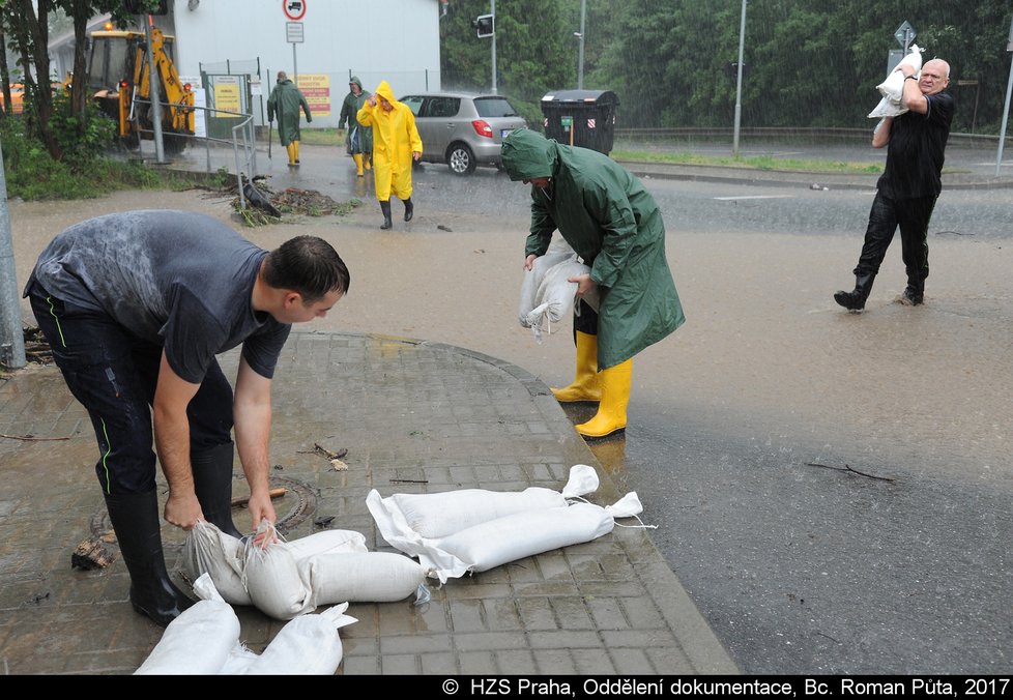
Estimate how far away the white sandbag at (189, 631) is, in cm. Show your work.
Endpoints: (207, 574), (140, 675)
Actual size: about 34.6 cm
Size in pixels = sqrt((207 - 140)^2 + (675 - 574)^2) = 121 px
Focal length: about 980 px
Distance from the camera = focal length * actual size / size in pixels = 980 * 34.6 / 121 = 280.2 cm
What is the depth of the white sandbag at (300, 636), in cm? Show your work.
Endpoints: (234, 656), (357, 621)
Actual size: about 37.5 cm
Size in pixels = sqrt((357 - 234)^2 + (656 - 621)^2) = 128 px
Distance from the camera = focal length * actual size / size in pixels = 980 * 37.5 / 128 = 287.1 cm
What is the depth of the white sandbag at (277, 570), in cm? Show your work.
Endpoints: (257, 526), (294, 617)
Actual size: about 32.0 cm
Size in pixels = sqrt((294 - 257)^2 + (617 - 526)^2) = 98 px
Distance from the camera = focal length * actual size / size in pixels = 980 * 32.0 / 98 = 320.0 cm
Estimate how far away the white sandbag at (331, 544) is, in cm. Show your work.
Endpoints: (285, 548), (365, 537)
Actual size: about 28.8 cm
Size in pixels = sqrt((365 - 285)^2 + (548 - 537)^2) = 81 px
Distance from the camera = focal length * actual size / size in pixels = 980 * 28.8 / 81 = 348.4 cm
